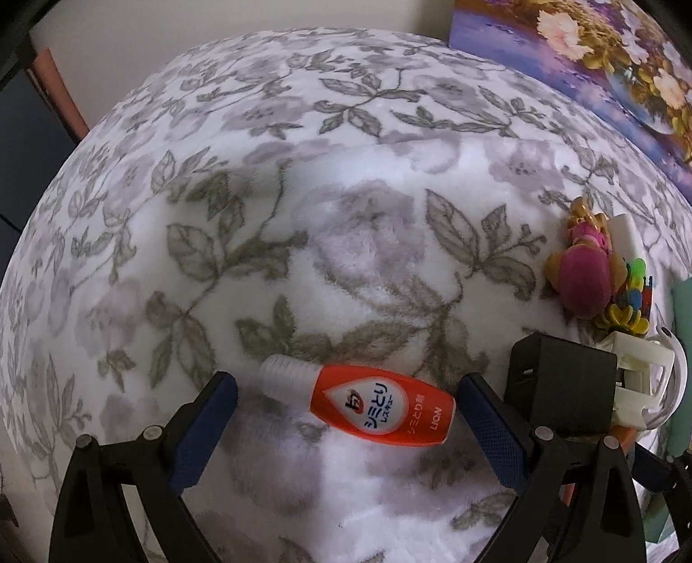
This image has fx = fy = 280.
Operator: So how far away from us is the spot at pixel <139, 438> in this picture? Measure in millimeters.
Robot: It's roughly 56 mm from the lens.
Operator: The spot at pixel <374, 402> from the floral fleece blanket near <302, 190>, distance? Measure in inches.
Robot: Roughly 4.5 in.
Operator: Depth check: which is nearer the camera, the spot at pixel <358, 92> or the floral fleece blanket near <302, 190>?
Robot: The floral fleece blanket near <302, 190> sits closer.
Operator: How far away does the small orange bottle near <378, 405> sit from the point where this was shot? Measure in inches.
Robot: Looks like 3.5 in.
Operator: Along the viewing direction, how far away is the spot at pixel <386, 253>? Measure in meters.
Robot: 0.132 m.
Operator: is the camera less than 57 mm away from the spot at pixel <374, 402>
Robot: no
